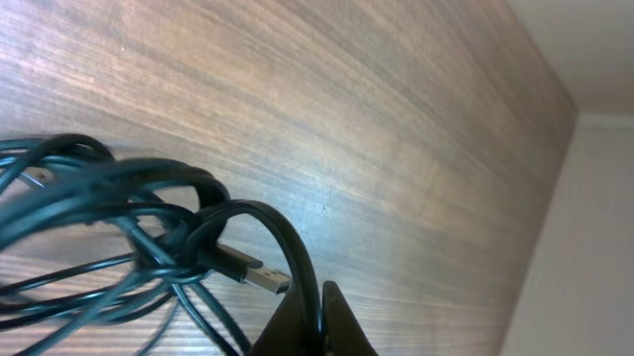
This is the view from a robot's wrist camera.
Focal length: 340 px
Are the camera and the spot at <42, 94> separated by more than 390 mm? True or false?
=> False
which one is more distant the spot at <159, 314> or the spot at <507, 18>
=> The spot at <507, 18>
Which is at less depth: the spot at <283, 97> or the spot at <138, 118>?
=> The spot at <138, 118>
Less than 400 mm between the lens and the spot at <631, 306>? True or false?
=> False
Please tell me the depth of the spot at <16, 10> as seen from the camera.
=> 223 mm
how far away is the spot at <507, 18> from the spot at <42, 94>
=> 634 mm
